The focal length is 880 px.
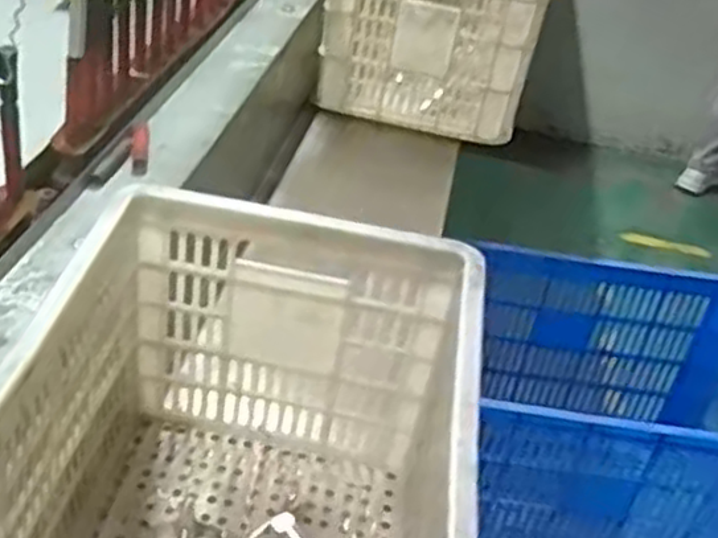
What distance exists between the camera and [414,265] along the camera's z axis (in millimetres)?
736

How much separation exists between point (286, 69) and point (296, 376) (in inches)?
25.78

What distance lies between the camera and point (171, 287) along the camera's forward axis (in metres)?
0.776

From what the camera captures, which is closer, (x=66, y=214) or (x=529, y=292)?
(x=66, y=214)

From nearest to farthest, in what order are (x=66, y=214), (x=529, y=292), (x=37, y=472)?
(x=37, y=472) < (x=66, y=214) < (x=529, y=292)

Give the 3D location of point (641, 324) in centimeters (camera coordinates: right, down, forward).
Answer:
(60.9, 12.0, 193.8)

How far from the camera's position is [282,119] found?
1.421m

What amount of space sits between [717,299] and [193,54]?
49.73 inches

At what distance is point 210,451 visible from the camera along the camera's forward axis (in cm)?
84.2

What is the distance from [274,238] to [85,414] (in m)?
0.215

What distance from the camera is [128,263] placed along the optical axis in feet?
2.369

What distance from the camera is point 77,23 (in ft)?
2.860

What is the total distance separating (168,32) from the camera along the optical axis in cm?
118.4

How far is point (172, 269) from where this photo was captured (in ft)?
2.498

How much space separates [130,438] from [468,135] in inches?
35.77

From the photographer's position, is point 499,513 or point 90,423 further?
point 499,513

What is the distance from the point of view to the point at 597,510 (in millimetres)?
1596

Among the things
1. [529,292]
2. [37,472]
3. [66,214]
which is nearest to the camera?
[37,472]

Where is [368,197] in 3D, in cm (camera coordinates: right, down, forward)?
(1.4, -11.0, 135.5)

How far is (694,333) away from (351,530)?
136.5 cm

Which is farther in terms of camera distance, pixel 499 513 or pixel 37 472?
pixel 499 513

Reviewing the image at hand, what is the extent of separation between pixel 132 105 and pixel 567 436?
3.046 ft

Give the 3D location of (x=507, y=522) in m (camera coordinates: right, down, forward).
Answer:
(0.265, 0.456, 1.597)
